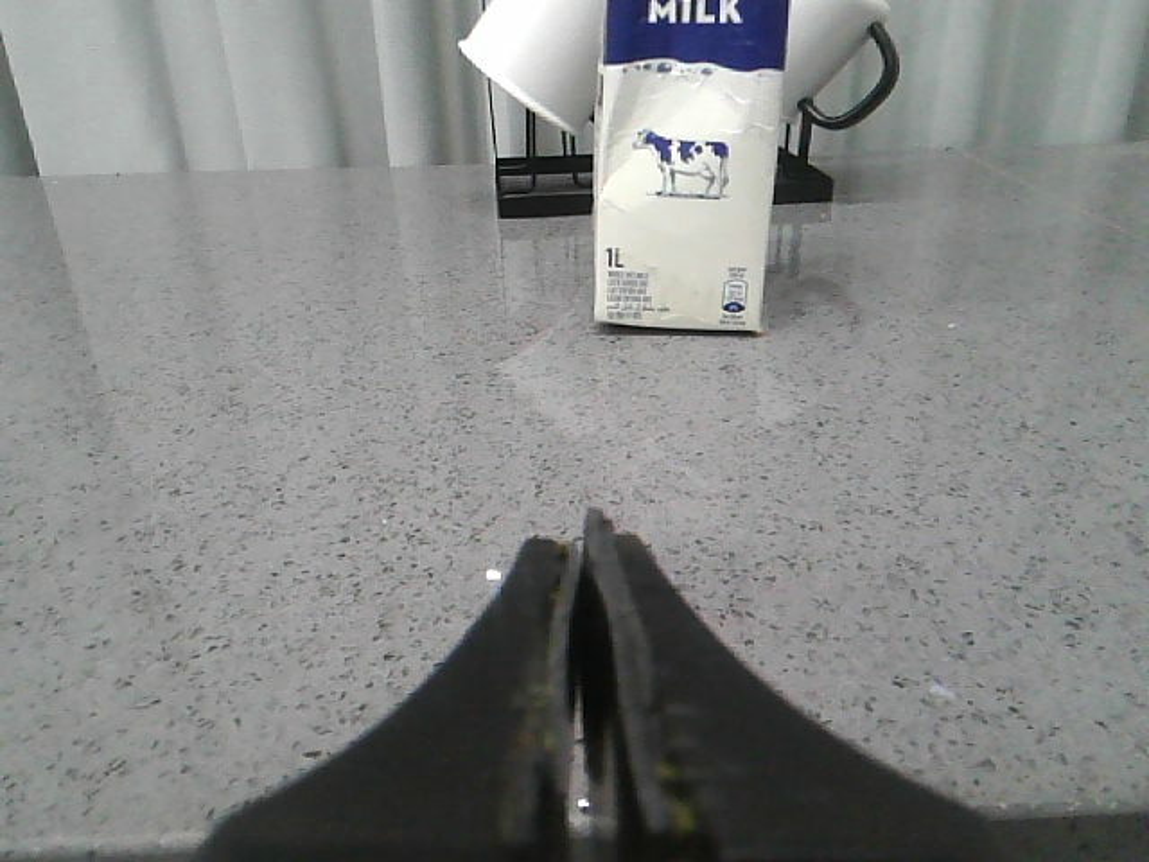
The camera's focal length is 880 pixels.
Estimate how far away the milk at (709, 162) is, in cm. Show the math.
Physical size ~ 7.2 cm
Edge pixels: (596, 155), (775, 167)
Size in the image = sqrt((775 - 596)**2 + (167 - 155)**2) = 179 px
Distance from the camera = focal length * physical size / size in the image = 880 * 7.2 / 179 = 35.4 cm
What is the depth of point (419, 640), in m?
0.221
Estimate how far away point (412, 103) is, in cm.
72.4
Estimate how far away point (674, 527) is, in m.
0.261
